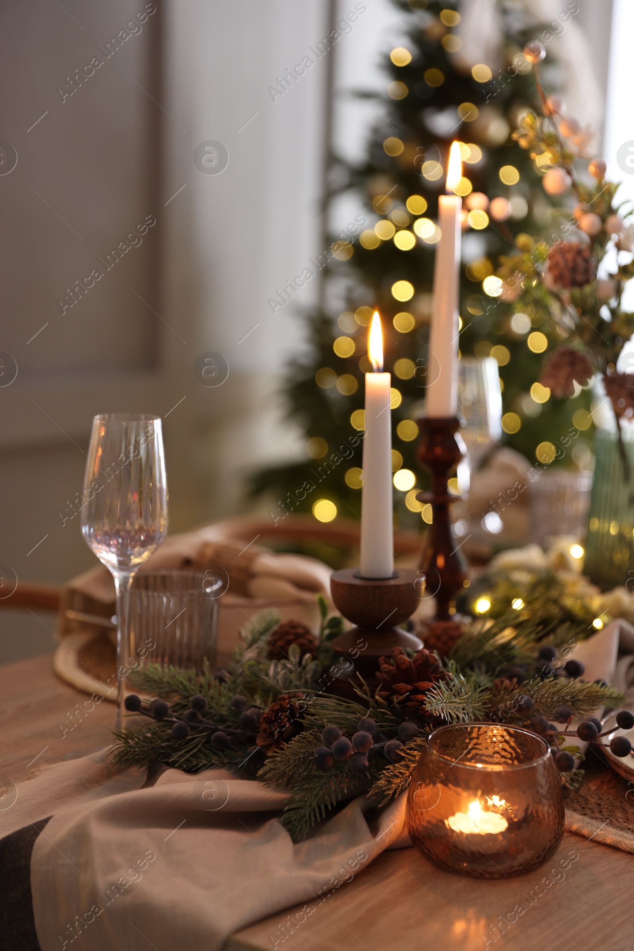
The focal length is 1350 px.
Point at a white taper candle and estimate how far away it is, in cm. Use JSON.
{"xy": [446, 299], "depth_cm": 107.9}
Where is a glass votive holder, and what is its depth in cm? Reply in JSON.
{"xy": [485, 801], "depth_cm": 77.3}
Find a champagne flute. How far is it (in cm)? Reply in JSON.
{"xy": [125, 507], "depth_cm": 91.6}
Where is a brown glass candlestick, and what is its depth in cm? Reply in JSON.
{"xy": [439, 498], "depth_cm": 109.6}
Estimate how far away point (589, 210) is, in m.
1.129
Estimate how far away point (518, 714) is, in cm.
87.0
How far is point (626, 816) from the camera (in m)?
0.869
